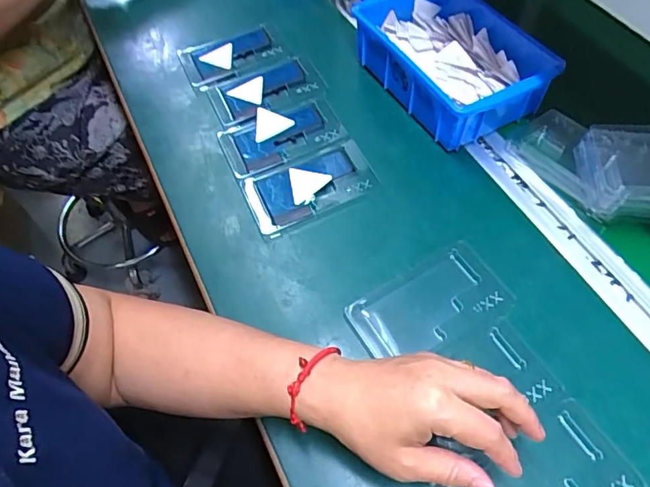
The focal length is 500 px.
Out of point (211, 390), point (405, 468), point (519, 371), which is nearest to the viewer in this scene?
point (405, 468)

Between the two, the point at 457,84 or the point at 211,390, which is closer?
the point at 211,390

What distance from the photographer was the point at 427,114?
1.694 feet

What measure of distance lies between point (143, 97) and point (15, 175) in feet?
1.150

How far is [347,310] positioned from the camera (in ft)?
1.420

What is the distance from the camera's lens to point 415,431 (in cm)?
29.9

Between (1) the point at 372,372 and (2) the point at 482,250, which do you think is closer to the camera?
(1) the point at 372,372

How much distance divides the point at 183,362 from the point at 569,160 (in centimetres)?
41.4

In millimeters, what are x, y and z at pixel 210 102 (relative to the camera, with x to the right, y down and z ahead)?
(-133, -164, 583)

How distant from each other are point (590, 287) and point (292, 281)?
26.1 centimetres

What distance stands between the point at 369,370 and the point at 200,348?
127 mm

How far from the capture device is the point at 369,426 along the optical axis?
308mm

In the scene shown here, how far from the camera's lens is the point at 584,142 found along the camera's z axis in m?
0.462

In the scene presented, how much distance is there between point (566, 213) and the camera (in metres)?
0.478

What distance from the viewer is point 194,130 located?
569 mm

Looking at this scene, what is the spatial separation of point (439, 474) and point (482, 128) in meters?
0.337

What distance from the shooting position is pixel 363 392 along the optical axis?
32.0cm

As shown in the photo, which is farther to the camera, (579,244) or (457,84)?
(457,84)

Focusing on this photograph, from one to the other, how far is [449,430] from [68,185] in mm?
785

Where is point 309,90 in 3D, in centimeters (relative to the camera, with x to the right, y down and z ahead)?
(-1.7, -17.4, 57.1)

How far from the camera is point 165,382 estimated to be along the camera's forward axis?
0.370 metres

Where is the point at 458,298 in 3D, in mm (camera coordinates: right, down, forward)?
(113, 47, 426)

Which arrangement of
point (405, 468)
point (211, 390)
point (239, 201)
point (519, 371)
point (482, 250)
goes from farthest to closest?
point (239, 201) > point (482, 250) > point (519, 371) > point (211, 390) > point (405, 468)
